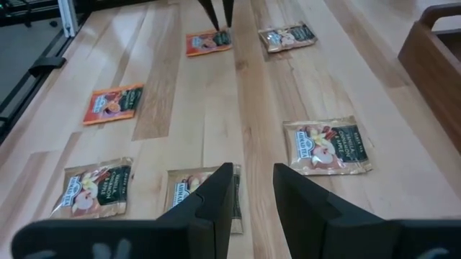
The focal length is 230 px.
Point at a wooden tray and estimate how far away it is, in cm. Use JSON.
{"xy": [429, 56], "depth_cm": 25.0}
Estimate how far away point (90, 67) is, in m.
0.394
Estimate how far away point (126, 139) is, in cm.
28.2
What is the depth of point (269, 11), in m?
0.431
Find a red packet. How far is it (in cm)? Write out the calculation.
Location: (114, 101)
Endpoints: (88, 108), (139, 99)
Size in pixels = √((139 - 88)² + (108 - 99)²) = 52 px
Real size ≈ 7.4 cm
Distance from the camera = focal length · real size / size in pixels = 230 · 7.4 / 52 = 32.7 cm
